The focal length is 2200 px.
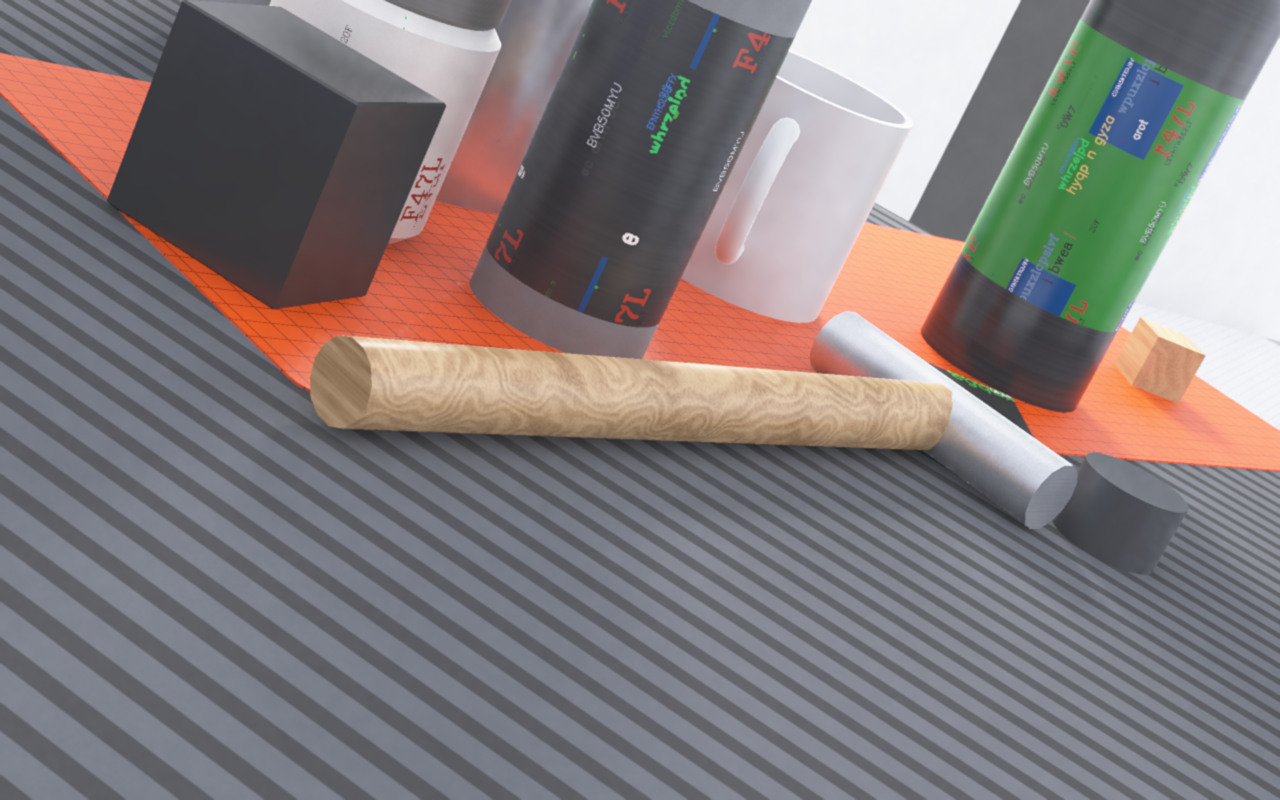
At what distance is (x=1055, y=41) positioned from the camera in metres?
3.015

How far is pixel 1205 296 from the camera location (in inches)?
199.85

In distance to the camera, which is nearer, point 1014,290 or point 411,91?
point 411,91

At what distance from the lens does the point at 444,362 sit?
0.598 meters

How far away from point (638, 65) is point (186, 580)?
28.0 cm

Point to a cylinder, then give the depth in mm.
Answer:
(1121, 514), 774 mm

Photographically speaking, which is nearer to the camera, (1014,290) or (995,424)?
(995,424)

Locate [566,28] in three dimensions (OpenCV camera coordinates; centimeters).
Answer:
(-2.7, -13.7, 81.3)

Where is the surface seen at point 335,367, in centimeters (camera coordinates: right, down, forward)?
(-8.1, -0.9, 58.5)

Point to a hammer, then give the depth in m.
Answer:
(698,404), 0.678 m

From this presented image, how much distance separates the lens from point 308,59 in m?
0.647

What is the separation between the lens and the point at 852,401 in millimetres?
741

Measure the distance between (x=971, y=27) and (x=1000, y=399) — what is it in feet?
11.380

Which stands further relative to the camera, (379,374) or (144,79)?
(144,79)

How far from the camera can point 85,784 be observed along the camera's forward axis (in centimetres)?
39.6

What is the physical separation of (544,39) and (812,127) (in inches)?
4.42

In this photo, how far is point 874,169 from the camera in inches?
34.18

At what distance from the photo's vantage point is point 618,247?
716 millimetres

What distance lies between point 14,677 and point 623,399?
0.265 metres
